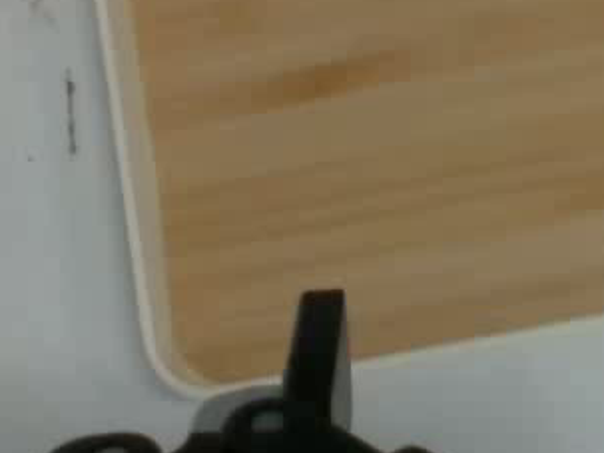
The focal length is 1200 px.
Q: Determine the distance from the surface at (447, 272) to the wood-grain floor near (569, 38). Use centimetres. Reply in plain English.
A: The actual distance between the surface at (447, 272) and the wood-grain floor near (569, 38) is close to 8.7 cm.
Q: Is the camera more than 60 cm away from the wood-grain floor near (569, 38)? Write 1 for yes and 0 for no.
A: 0
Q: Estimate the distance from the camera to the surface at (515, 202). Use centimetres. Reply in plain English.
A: The surface at (515, 202) lies at roughly 38.1 cm from the camera.
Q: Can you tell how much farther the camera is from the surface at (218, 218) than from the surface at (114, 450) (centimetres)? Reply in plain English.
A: Along the viewing axis, the surface at (218, 218) lies beyond the surface at (114, 450) by 25.9 cm.
